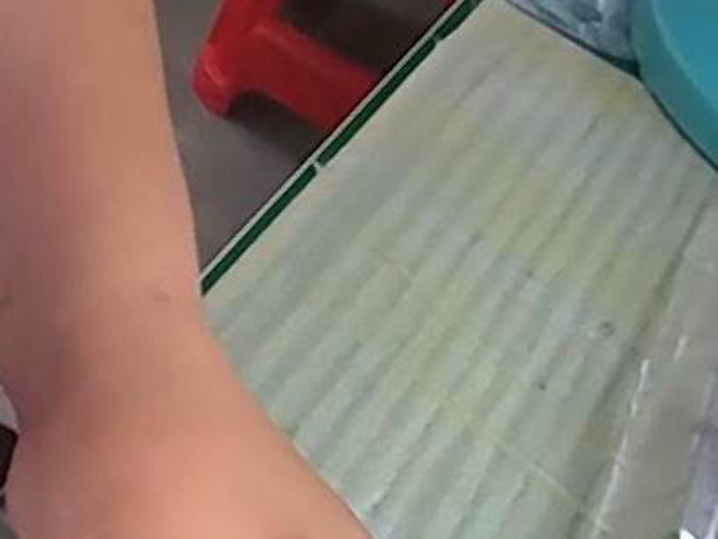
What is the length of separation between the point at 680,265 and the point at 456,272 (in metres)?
0.09

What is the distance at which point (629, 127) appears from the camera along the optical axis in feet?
1.52

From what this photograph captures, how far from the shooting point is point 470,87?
437mm

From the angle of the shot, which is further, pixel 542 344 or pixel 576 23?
pixel 576 23

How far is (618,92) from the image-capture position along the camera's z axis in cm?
47.7

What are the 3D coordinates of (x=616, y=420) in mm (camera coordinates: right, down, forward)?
(83, 48, 372)

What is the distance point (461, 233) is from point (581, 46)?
13.4 centimetres

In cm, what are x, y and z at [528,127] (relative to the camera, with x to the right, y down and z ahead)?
(6.5, -5.7, 43.0)

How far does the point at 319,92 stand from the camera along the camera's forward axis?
4.199ft

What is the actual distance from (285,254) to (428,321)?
5.4 centimetres

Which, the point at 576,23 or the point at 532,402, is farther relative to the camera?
the point at 576,23

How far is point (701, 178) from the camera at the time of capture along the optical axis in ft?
1.48

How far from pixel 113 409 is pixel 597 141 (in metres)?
0.29

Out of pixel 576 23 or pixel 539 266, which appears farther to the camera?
pixel 576 23

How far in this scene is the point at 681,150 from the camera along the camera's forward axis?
0.46 meters

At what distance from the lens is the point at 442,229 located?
0.40 metres

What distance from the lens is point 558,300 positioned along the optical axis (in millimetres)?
393

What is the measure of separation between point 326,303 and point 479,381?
56mm

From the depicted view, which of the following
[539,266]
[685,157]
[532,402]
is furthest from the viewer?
[685,157]

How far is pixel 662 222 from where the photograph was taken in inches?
16.67

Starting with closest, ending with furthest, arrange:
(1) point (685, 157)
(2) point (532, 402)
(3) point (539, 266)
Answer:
(2) point (532, 402) < (3) point (539, 266) < (1) point (685, 157)

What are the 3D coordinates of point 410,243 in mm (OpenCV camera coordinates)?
(17, -10, 390)

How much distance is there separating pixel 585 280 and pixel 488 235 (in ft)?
0.13
